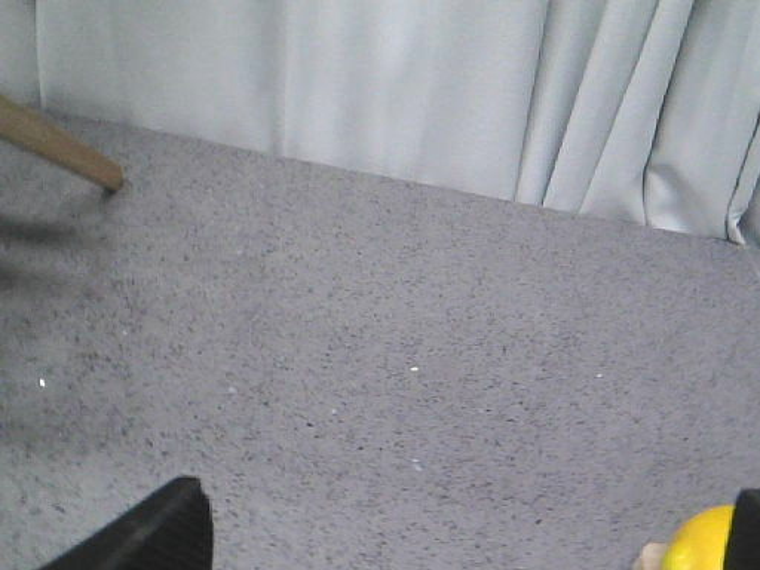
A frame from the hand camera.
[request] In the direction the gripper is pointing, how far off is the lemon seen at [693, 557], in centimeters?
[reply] Close to 15.6 cm.
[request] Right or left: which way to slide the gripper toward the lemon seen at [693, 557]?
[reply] For the lemon seen at [693, 557], it's right.
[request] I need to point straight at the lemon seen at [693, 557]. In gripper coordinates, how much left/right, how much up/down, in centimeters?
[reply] It's 9.4 cm to the right and 12.6 cm down.
